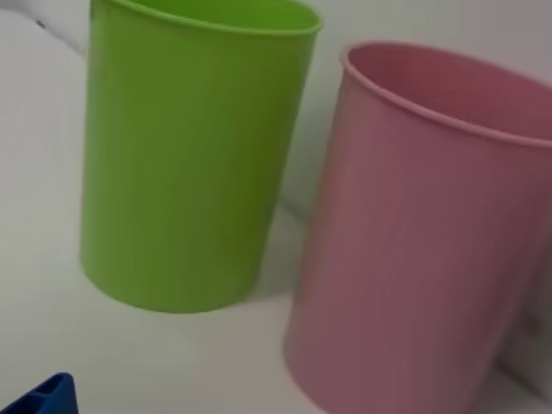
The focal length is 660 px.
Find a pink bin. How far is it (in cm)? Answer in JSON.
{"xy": [434, 237], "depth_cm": 36.1}
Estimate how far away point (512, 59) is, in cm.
46.8
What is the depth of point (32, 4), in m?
0.993
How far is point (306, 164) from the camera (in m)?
0.638
